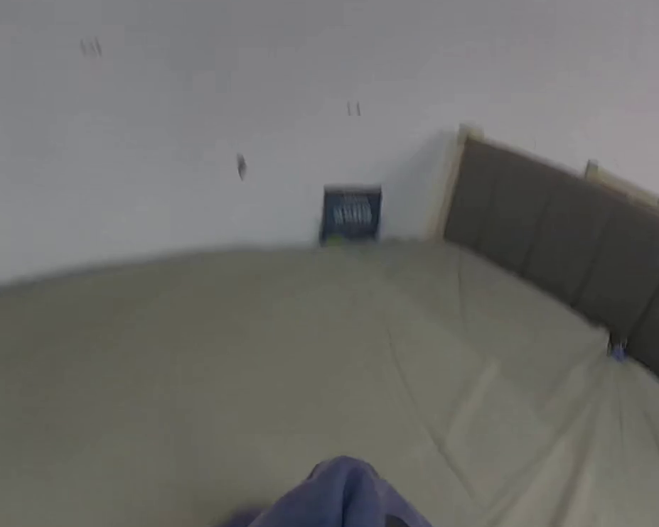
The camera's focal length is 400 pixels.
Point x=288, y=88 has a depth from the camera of 0.899 meters.
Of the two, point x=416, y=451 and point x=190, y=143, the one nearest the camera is point x=416, y=451.
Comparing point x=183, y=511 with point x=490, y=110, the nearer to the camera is point x=183, y=511.
